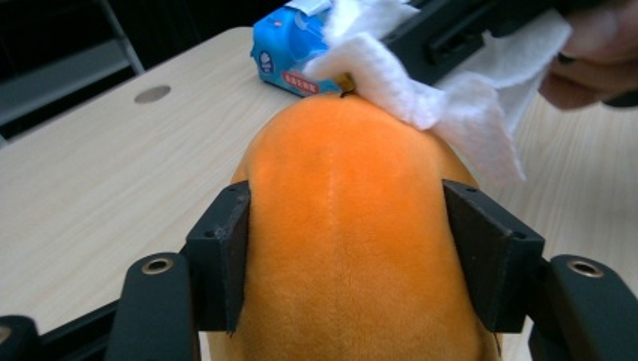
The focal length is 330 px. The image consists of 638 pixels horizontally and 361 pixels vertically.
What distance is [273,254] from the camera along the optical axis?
0.076 metres

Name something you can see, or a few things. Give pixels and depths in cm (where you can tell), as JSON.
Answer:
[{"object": "orange plush ball", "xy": [354, 226], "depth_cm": 7.4}, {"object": "small red label", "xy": [301, 83]}]

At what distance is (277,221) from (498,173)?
0.271ft

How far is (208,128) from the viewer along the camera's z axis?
35.1 cm

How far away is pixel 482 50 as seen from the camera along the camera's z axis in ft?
0.384

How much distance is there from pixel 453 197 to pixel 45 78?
6.972 ft

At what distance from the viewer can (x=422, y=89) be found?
0.112 m

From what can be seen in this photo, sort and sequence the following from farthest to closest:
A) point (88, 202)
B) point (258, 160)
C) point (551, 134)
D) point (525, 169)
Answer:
point (88, 202) → point (551, 134) → point (525, 169) → point (258, 160)

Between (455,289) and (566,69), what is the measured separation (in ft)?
0.446

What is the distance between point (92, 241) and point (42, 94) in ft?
6.173

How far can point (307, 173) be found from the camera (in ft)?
0.262

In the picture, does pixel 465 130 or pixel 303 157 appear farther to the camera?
pixel 465 130

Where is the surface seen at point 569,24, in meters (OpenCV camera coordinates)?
(0.086, -0.053, 0.111)

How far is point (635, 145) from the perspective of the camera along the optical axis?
242 millimetres

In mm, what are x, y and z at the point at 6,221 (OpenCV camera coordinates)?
(-274, 36, 285)

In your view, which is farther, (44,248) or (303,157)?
(44,248)

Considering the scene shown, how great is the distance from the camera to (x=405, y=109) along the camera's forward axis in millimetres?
97

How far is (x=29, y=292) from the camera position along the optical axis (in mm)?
224
